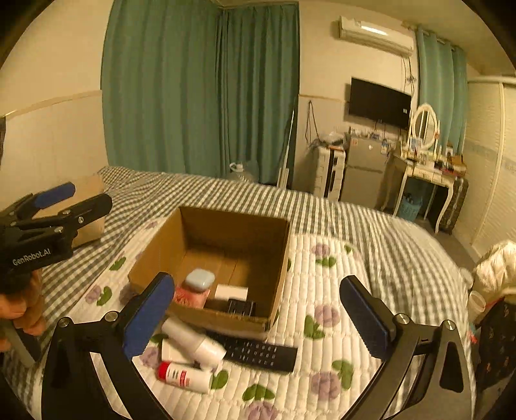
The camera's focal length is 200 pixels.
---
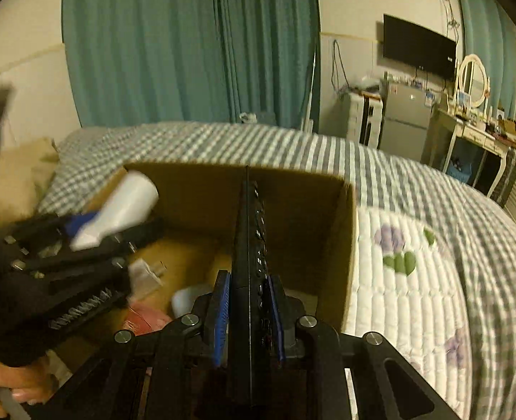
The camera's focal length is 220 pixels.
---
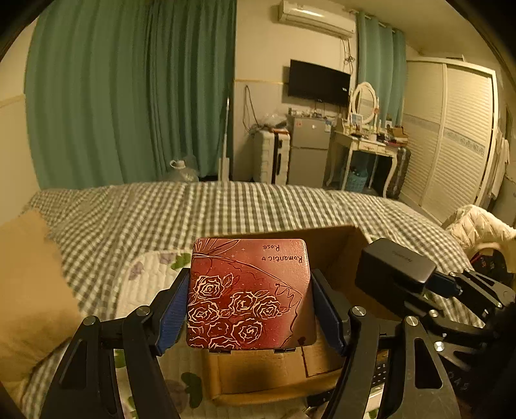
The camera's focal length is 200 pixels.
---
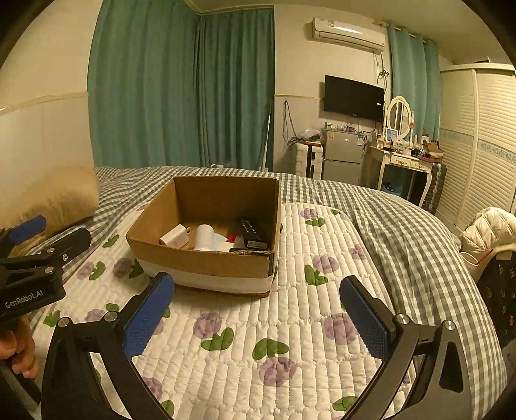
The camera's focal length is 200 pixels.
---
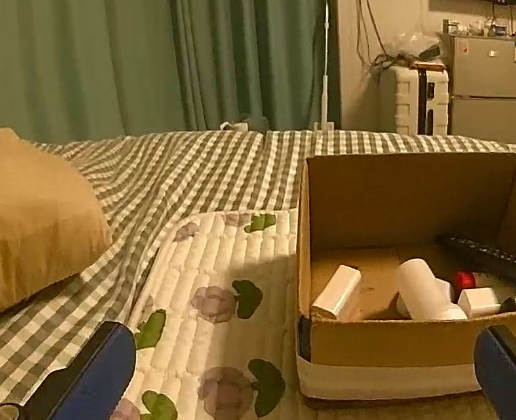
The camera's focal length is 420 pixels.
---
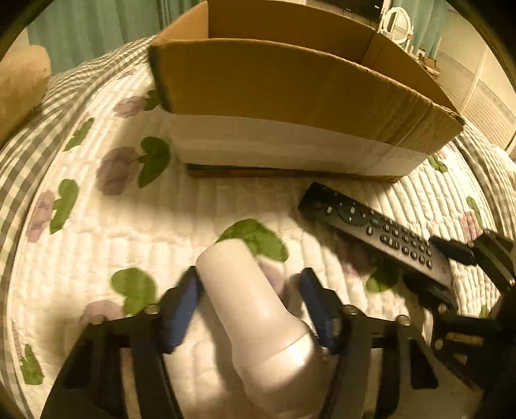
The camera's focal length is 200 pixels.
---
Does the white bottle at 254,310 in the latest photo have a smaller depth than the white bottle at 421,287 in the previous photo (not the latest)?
yes
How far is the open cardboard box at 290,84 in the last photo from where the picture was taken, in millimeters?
66mm
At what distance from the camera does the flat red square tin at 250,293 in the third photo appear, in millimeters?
95mm
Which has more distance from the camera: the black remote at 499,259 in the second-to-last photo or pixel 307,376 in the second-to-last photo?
the black remote at 499,259 in the second-to-last photo
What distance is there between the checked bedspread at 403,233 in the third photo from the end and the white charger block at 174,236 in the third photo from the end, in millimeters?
438mm
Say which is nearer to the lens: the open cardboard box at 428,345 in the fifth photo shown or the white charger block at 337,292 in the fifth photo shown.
the open cardboard box
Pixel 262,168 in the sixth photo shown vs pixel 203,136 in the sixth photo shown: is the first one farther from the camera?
yes
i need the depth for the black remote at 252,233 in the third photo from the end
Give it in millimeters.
314mm
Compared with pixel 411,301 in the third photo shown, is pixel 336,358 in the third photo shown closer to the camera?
no
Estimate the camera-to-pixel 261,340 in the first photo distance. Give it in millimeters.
258mm
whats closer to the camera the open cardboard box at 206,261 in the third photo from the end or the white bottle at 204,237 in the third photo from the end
the open cardboard box
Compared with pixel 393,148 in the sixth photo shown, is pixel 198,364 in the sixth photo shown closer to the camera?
yes
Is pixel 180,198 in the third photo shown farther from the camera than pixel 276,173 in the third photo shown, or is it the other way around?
pixel 276,173 in the third photo shown
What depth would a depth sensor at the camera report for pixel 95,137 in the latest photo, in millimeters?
134mm
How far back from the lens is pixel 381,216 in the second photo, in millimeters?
255mm
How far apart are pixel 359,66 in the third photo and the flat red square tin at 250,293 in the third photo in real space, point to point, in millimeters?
2661mm
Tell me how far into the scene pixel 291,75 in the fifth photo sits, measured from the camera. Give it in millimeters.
2287mm
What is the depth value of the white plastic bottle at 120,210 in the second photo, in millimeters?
132mm
